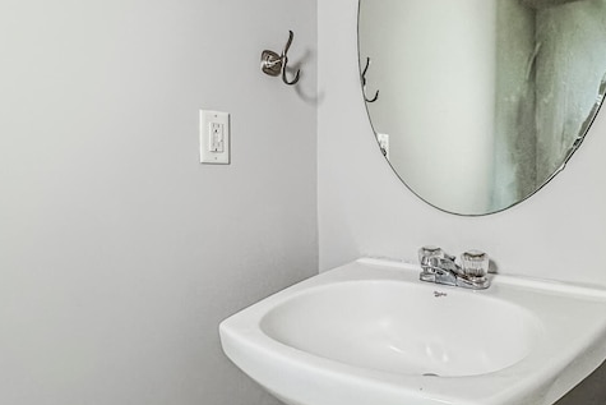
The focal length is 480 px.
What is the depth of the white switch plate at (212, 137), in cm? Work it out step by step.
Edge pixels: (214, 110), (214, 165)
True size ~ 11.7 cm
Apparent size = 165 - 110 = 55 px
Depth = focal length * true size / apparent size = 480 * 11.7 / 55 = 102.1 cm
